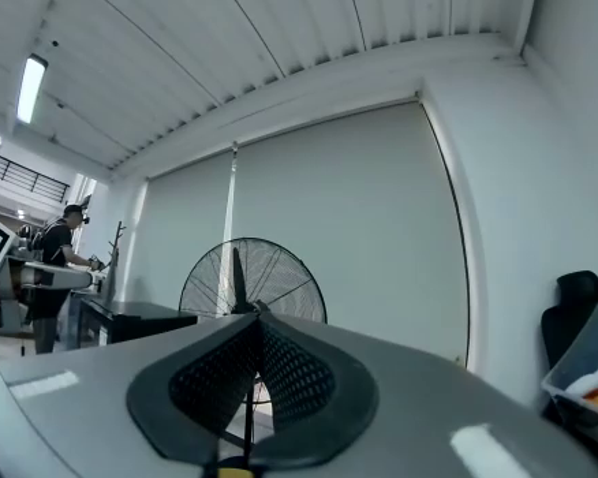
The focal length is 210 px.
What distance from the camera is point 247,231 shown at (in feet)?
5.50

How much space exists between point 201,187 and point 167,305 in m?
1.31

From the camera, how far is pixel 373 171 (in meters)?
1.40

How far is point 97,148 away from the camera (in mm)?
2032

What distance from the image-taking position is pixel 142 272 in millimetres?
2089

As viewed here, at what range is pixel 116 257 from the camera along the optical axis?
5.372 feet

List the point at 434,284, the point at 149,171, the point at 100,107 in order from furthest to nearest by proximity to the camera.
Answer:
the point at 149,171 → the point at 100,107 → the point at 434,284

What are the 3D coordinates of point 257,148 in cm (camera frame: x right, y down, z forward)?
(-38.3, -87.5, 184.2)

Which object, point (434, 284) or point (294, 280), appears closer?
point (294, 280)

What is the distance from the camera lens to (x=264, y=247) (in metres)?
0.95

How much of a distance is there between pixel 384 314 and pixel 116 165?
422.6cm

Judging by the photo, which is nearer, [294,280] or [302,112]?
[294,280]

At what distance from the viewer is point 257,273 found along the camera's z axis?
0.96 metres

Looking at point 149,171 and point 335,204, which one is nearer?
point 335,204

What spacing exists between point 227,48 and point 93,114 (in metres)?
1.90

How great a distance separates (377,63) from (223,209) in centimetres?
177.3

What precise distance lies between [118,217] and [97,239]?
31.18 inches

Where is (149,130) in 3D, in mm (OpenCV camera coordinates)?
(-1830, -1347, 1934)

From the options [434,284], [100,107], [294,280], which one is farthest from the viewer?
[100,107]

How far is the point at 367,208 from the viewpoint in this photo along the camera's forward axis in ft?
4.50

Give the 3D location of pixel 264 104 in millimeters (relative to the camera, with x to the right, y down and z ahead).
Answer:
(-270, -1175, 1569)

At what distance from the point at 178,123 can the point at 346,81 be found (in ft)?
6.20

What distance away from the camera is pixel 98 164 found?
2420 millimetres
